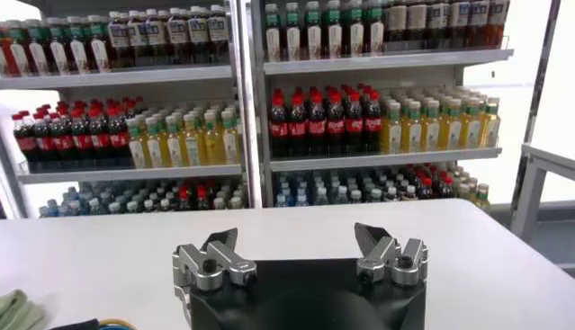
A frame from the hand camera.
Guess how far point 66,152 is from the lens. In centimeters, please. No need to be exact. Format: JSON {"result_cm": 115}
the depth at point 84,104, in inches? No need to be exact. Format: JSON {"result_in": 51}
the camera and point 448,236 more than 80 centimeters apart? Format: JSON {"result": false}
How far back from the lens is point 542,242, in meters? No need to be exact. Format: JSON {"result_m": 1.81}
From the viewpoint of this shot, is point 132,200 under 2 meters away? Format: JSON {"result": true}
